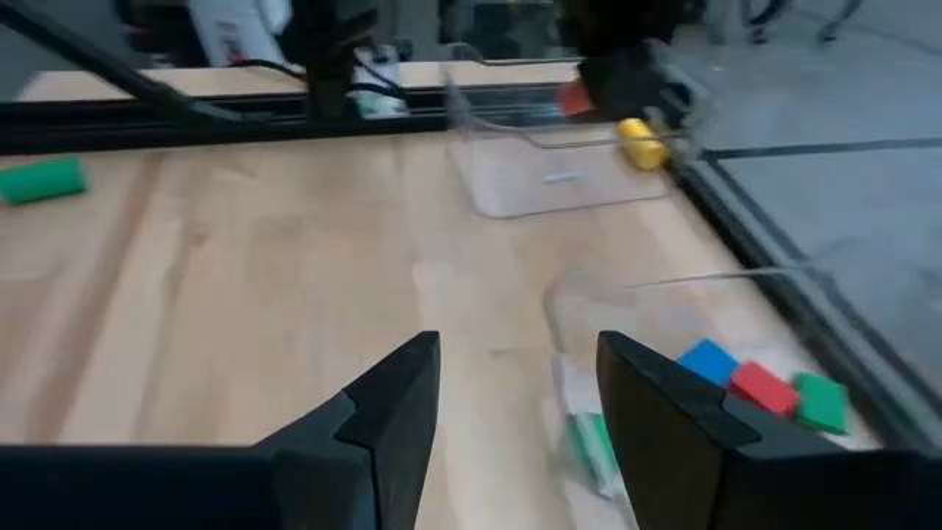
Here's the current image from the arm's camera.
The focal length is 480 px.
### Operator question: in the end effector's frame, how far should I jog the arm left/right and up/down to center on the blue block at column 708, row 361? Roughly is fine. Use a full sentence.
Aligning the claw with the blue block at column 708, row 361 in gripper coordinates takes 16 centimetres to the right and 12 centimetres down.

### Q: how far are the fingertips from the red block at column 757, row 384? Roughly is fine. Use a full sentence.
The Euclidean distance from the gripper fingertips to the red block at column 757, row 384 is 29 centimetres.

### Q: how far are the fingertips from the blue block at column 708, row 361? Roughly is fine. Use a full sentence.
The Euclidean distance from the gripper fingertips to the blue block at column 708, row 361 is 28 centimetres.

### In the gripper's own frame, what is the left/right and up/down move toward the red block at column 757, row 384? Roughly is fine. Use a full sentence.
To center the red block at column 757, row 384 on the tool axis, the gripper moves 18 centimetres to the right and 13 centimetres down.

